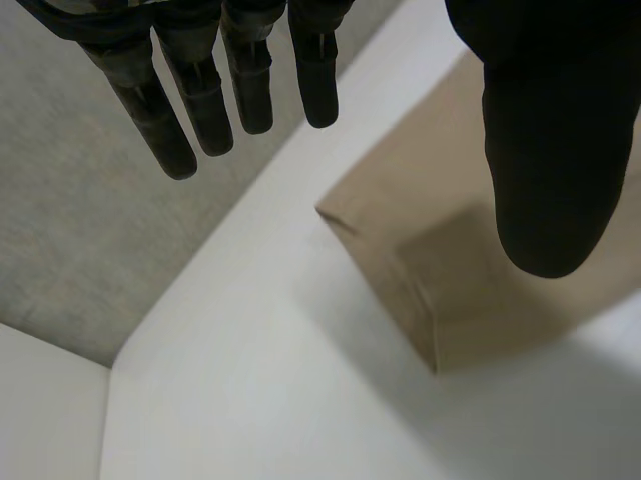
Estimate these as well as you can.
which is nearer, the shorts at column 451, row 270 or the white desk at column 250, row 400 the shorts
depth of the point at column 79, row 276 22.6 inches
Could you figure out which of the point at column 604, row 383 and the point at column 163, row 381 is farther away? the point at column 163, row 381
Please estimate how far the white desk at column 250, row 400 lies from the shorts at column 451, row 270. 7.2 inches
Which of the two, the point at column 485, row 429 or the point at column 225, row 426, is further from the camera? the point at column 225, row 426
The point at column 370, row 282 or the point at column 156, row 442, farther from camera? the point at column 156, row 442
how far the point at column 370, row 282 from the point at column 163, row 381 11.3 inches
